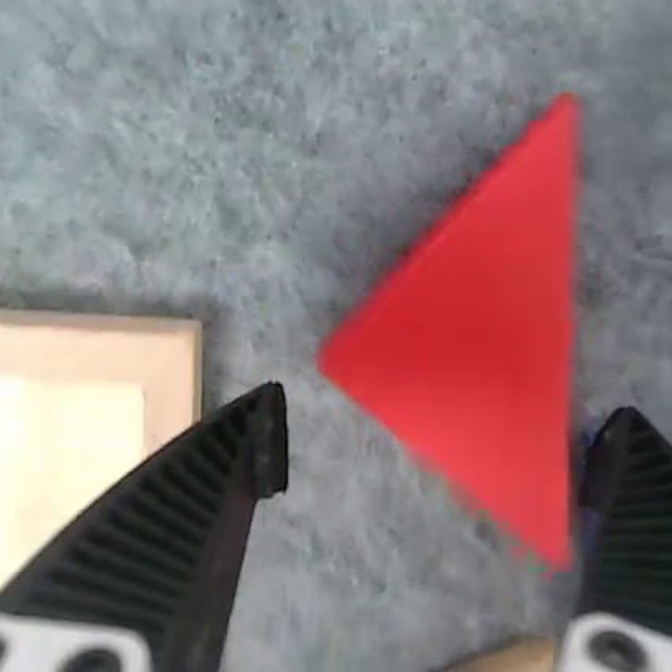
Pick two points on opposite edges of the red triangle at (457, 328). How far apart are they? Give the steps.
Physical size ≈ 4.5 cm
Edges: (342, 326), (573, 331)
Apparent size = √((573 - 342)² + (331 - 326)²) = 231 px
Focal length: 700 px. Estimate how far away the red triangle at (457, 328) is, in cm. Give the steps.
Distance from the camera = focal length × physical size / apparent size = 700 × 4.5 / 231 = 13.6 cm
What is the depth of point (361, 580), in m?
0.157
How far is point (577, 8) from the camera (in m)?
0.130
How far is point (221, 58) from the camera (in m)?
0.129
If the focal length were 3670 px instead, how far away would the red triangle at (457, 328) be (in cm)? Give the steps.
Distance from the camera = focal length × physical size / apparent size = 3670 × 4.5 / 231 = 71.5 cm
